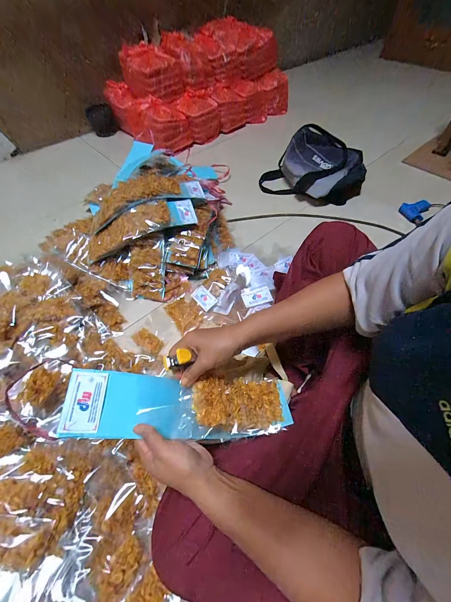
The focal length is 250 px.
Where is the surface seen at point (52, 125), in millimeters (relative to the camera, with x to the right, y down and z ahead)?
(-753, -764, 1102)

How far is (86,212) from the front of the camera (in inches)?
34.99

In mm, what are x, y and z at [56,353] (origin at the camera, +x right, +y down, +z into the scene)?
(-325, 100, 486)

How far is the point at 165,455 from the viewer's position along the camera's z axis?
0.958 feet

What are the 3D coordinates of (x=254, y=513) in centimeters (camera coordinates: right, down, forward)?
(3.1, 23.0, 27.4)

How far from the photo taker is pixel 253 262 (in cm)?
69.9

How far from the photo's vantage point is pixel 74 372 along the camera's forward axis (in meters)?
0.322

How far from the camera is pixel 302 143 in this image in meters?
0.895

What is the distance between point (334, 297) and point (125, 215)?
1.680 feet

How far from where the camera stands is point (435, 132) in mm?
1069

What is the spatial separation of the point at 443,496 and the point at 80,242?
815 millimetres

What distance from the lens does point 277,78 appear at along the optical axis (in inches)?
46.66

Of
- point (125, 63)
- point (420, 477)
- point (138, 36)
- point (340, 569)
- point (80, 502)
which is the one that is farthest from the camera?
point (138, 36)

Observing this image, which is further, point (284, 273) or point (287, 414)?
point (284, 273)

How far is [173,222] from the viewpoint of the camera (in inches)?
24.23

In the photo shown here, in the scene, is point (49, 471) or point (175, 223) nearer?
point (49, 471)

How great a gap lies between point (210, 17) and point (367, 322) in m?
1.448

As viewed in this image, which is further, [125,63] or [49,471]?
[125,63]

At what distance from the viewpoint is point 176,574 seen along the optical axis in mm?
292

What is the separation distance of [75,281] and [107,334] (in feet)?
0.630

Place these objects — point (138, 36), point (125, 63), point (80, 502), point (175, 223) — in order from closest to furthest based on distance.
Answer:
point (80, 502), point (175, 223), point (125, 63), point (138, 36)

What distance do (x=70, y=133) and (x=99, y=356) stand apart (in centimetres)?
116.5

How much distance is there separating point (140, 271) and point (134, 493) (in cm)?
45.8
